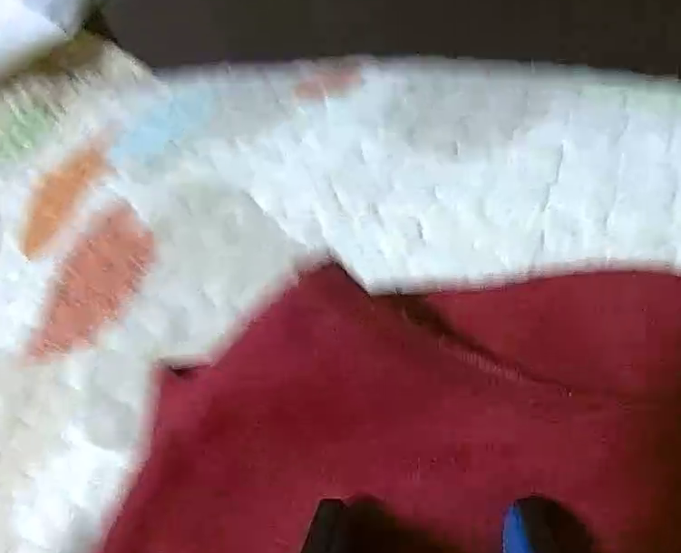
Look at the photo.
Q1. Point (418, 391) — depth? (Unit: m) Leave out the unit.
A1. 0.134

Q2. please estimate depth for point (519, 124)
(Unit: m) Leave out the unit.
A2. 0.220

Q3. I'd like the distance from the camera to point (353, 109). (Unit: m) Leave out the unit.
A3. 0.275

Q4. How far away does point (538, 202) sit from the point where this was shot? (Unit: m) Leave out the unit.
A4. 0.186

